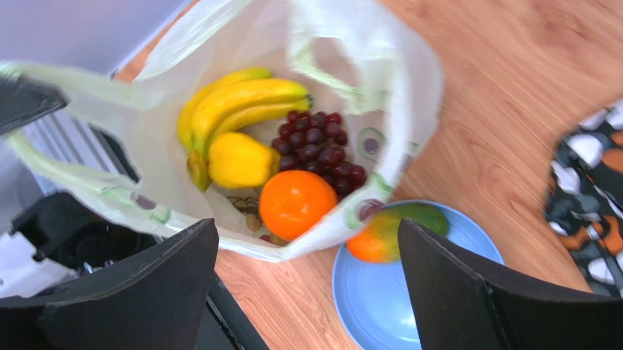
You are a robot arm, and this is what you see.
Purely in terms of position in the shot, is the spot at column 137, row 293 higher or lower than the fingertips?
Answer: lower
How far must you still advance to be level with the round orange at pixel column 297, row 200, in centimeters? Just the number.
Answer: 12.9
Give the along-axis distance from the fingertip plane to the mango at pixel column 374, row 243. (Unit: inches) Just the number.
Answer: 4.3
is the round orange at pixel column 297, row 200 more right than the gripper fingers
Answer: no
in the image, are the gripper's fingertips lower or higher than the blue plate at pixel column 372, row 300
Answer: higher
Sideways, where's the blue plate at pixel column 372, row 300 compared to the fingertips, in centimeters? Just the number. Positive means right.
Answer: 8.0
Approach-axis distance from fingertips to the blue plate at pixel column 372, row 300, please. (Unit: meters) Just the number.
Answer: 0.078
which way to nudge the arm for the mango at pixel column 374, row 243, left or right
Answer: right
